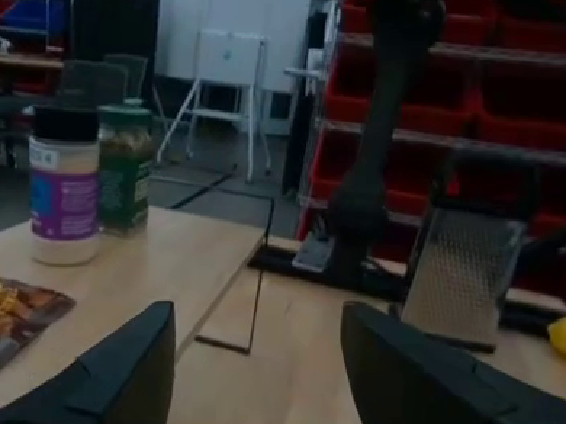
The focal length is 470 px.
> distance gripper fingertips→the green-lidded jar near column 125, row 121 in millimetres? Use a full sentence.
Measured at the fingertips, my distance to the green-lidded jar is 321 mm.
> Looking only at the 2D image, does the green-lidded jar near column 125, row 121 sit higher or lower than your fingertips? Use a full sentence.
In the 2D image, the green-lidded jar near column 125, row 121 appears higher than the fingertips.
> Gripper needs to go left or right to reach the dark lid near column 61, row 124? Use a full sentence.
To reach the dark lid near column 61, row 124, the hand has to go left.
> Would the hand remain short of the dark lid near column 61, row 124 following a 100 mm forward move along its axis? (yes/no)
yes
